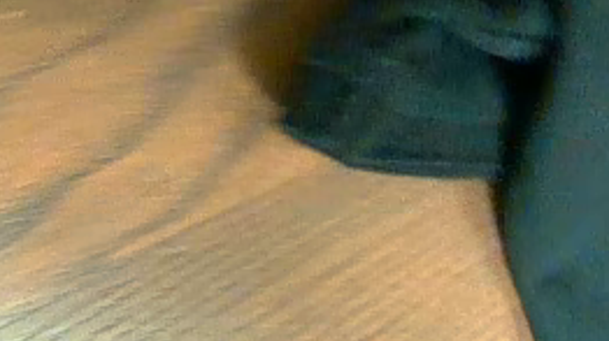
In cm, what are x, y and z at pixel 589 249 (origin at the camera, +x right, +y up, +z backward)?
(7.8, -2.3, -23.6)

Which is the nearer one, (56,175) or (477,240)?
(56,175)

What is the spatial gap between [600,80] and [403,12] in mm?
60

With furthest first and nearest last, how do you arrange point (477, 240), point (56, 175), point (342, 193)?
1. point (477, 240)
2. point (342, 193)
3. point (56, 175)

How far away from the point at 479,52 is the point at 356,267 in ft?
0.207

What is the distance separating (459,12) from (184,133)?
67 mm

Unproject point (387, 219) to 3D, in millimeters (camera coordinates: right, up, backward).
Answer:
(21, -13, -212)

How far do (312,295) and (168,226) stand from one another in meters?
0.047

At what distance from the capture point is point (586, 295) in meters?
0.244

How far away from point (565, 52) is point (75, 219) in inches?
4.80

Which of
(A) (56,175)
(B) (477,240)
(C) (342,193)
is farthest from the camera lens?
(B) (477,240)

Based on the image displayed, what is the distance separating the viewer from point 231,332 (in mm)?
193

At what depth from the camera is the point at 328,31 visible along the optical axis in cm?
17.1

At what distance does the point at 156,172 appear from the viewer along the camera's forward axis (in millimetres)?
175

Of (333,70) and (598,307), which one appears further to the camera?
(598,307)

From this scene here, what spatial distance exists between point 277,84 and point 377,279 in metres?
0.063

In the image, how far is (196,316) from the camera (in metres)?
0.187

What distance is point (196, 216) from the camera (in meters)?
0.182

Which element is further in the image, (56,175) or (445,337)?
(445,337)

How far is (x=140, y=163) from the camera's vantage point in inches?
6.80

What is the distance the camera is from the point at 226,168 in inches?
7.26

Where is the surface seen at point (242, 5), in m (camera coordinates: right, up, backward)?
(-0.015, 0.039, -0.180)

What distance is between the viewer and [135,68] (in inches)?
6.62
